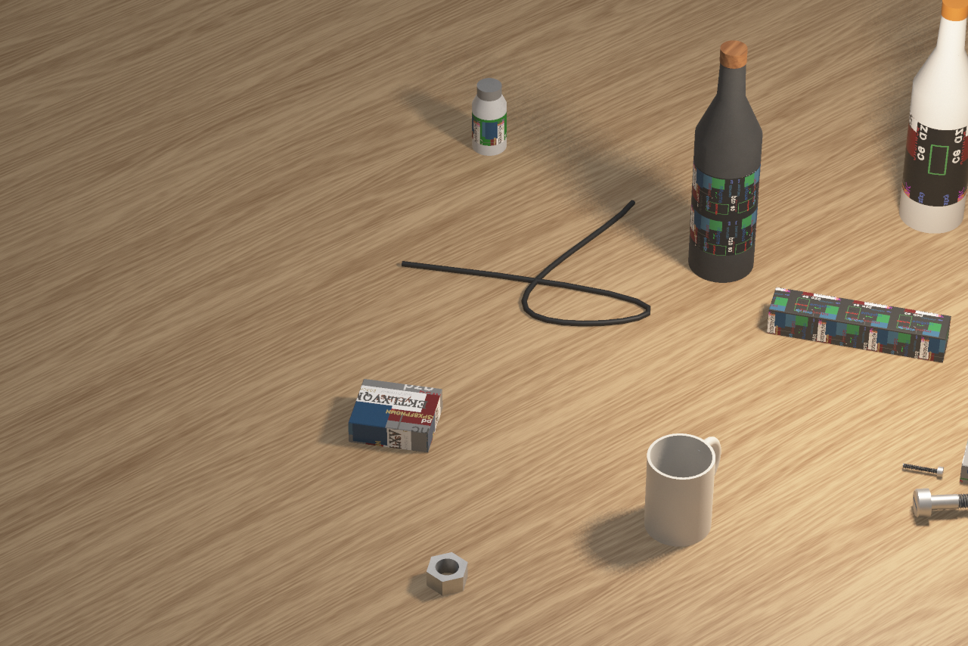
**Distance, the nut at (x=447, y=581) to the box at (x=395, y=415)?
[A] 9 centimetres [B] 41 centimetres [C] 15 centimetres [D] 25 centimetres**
[D] 25 centimetres

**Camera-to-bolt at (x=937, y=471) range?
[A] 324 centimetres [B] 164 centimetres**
[A] 324 centimetres

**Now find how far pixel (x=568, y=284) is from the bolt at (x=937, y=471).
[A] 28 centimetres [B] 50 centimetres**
[B] 50 centimetres

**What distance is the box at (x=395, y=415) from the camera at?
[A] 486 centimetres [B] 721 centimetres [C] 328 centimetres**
[C] 328 centimetres

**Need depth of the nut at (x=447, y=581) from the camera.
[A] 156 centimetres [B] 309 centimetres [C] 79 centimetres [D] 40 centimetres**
[B] 309 centimetres

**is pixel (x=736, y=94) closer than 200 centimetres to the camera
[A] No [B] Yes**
[A] No

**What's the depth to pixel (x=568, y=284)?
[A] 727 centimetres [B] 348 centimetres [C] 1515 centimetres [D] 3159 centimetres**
[B] 348 centimetres

